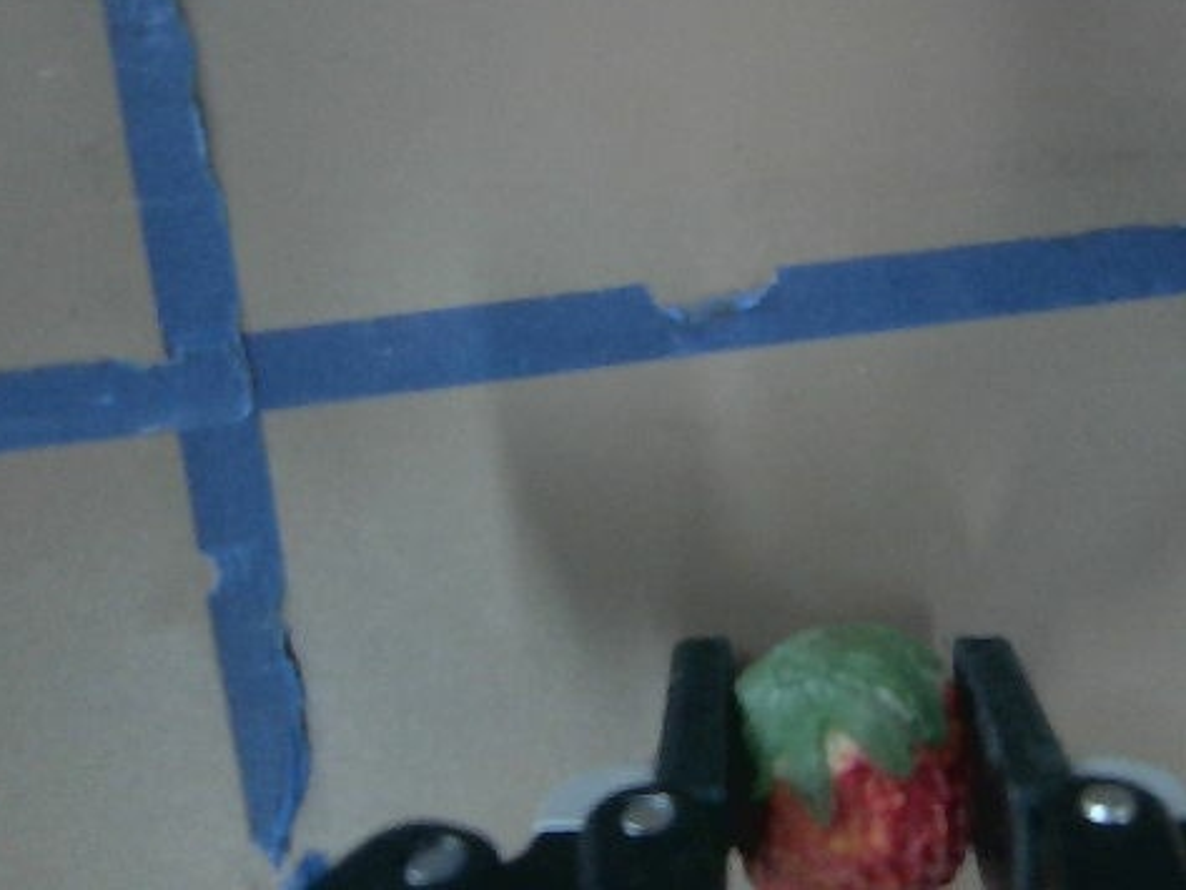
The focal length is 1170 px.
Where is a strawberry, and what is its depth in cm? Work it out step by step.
Pixel: (853, 728)
Opposite edges: (752, 765), (962, 752)
Size in pixels = √((962 - 752)² + (765 - 752)²) = 210 px
Real size ≈ 2.4 cm
Distance = focal length · real size / size in pixels = 1170 · 2.4 / 210 = 13.4 cm
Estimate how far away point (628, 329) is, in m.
0.15
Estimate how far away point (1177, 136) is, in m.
0.15
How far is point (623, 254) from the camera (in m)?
0.15
